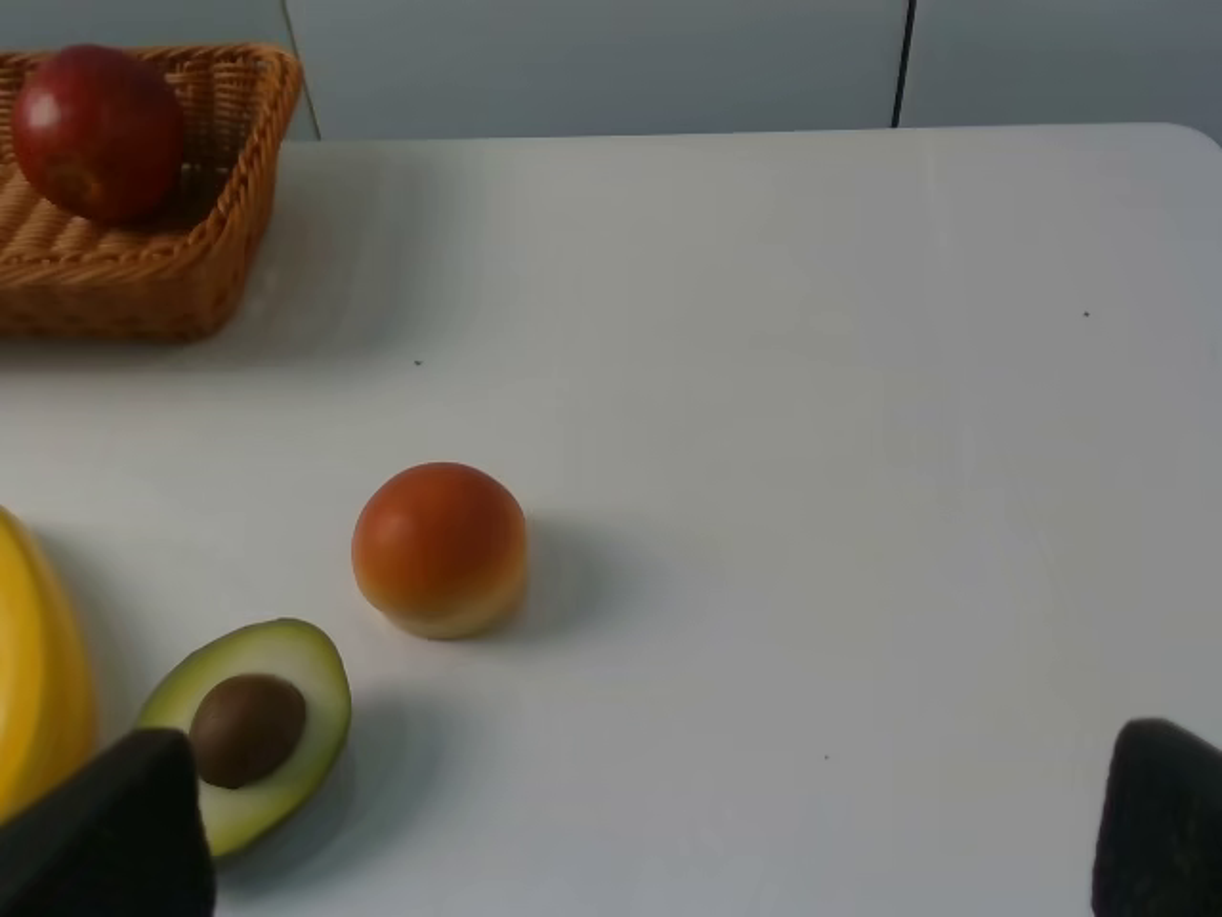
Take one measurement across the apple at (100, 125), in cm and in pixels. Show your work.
True span ≈ 8.3 cm
Opposite edges: (78, 214), (119, 51)
Span in pixels = √((119 - 78)² + (214 - 51)²) = 168 px
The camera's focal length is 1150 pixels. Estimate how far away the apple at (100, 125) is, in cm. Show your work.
Distance from the camera = focal length · true span / span in pixels = 1150 · 8.3 / 168 = 56.8 cm
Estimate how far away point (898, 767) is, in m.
0.393
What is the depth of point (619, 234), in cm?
60.0
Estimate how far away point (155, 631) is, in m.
0.447
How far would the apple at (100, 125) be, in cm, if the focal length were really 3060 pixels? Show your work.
Distance from the camera = focal length · true span / span in pixels = 3060 · 8.3 / 168 = 151.2 cm
